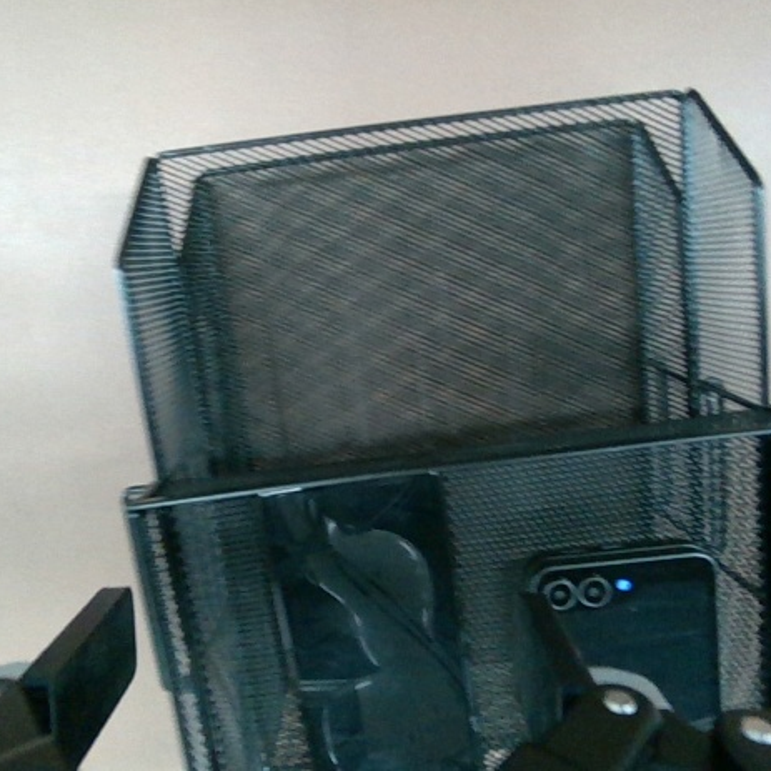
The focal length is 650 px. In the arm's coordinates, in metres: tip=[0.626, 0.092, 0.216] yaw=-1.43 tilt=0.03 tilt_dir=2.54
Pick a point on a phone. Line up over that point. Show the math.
Phone: pixel (636, 608)
Going straight down, the gripper lands at: (344, 505)
Offset right in the image ≈ 0.112 m
Offset up in the image ≈ -0.043 m
Image right, in the arm's axes = (cos(yaw), sin(yaw)) = (cos(-1.43), sin(-1.43)) = (0.140, -0.990)
Image up, in the arm's axes = (-sin(yaw), cos(yaw)) = (0.990, 0.140)
Move = offset right * image right + offset up * image up = 0.112 * (0.140, -0.990) + (-0.043) * (0.990, 0.140) = (-0.027, -0.117) m
Target = tip + move = (0.626, 0.092) + (-0.027, -0.117) = (0.599, -0.025) m
Distance to move = sqrt((-0.027)^2 + (-0.117)^2) = 0.120 m
Lined up before the move (within 0.02 m)? 0.120 >= 0.02, so no
